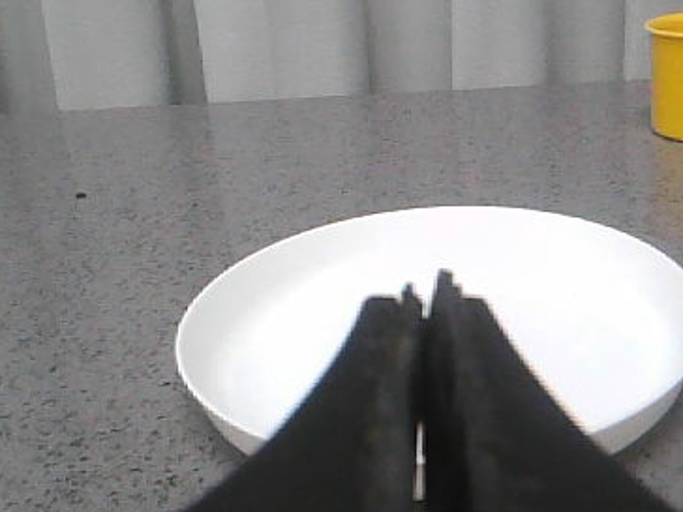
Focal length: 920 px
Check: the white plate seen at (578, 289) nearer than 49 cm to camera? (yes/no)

Yes

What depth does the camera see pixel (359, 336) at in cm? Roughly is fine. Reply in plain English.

The distance from the camera to pixel (359, 336) is 11 cm.

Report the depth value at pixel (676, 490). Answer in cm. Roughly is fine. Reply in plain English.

The camera's distance to pixel (676, 490) comes out to 26 cm.

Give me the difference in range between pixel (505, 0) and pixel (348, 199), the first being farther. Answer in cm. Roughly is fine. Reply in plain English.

Pixel (505, 0) is farther from the camera than pixel (348, 199) by 17 cm.

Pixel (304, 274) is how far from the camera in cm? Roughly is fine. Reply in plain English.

Pixel (304, 274) lies at roughly 39 cm from the camera.

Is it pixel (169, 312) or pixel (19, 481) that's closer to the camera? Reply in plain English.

Between pixel (169, 312) and pixel (19, 481), the lens is nearest to pixel (19, 481).

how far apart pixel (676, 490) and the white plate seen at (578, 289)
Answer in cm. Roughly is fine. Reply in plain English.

Straight-line distance, pixel (676, 490) to the white plate seen at (578, 289): 12 cm.

